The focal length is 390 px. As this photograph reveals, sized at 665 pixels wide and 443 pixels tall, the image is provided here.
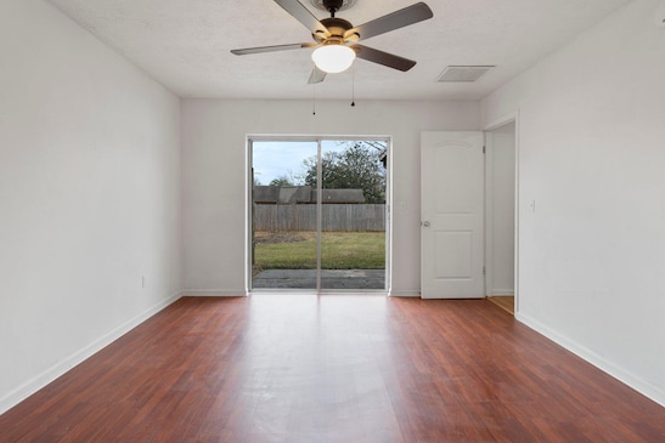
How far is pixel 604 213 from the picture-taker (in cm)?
283

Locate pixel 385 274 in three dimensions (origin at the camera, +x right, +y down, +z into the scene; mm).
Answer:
(723, 723, 5340)

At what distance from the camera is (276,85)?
439 cm

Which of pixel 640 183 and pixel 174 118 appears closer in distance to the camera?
pixel 640 183

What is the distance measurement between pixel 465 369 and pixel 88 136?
3.34m

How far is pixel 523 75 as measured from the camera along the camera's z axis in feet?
12.9

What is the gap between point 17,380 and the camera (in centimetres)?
235

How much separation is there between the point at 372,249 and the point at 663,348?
3414 millimetres

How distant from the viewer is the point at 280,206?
531 centimetres

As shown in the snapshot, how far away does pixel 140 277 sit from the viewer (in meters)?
3.94

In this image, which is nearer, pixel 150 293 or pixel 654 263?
pixel 654 263

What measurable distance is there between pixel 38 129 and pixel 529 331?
4233mm

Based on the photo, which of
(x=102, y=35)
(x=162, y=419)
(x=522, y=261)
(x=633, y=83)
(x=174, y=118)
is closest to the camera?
(x=162, y=419)

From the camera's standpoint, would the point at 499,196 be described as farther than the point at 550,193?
Yes

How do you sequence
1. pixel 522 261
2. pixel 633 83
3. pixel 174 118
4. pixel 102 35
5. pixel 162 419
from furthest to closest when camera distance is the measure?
pixel 174 118 > pixel 522 261 > pixel 102 35 > pixel 633 83 > pixel 162 419

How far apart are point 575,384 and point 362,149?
3.60 m

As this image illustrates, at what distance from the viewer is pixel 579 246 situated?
3.11 metres

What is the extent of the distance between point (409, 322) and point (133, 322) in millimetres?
2689

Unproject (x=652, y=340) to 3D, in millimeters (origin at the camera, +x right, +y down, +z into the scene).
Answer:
(1975, 735, 2453)

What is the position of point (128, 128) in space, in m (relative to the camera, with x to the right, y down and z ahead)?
(-1.92, -0.88, 3.66)

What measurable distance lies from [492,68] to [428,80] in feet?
2.17

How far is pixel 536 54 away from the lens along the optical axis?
3.47m

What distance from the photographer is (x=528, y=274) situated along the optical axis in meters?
3.89
